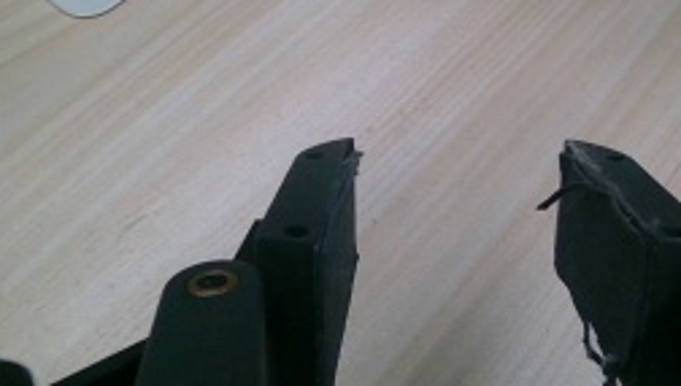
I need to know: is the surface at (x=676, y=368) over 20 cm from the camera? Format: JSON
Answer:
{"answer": false}
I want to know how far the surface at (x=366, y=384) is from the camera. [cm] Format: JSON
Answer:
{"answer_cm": 13.0}
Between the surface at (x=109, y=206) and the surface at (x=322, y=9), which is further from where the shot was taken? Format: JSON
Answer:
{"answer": "surface at (x=322, y=9)"}
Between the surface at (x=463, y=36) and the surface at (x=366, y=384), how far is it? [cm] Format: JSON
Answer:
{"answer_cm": 11.0}
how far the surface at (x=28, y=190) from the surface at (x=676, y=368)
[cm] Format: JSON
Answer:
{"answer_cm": 15.4}
